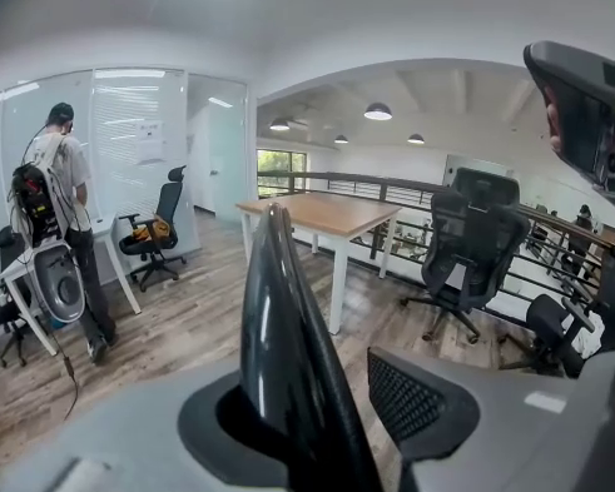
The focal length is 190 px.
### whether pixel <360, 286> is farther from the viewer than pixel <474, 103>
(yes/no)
No

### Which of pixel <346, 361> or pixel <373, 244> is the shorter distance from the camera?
pixel <346, 361>

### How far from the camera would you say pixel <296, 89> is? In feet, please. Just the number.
7

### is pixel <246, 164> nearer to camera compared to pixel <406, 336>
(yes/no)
No

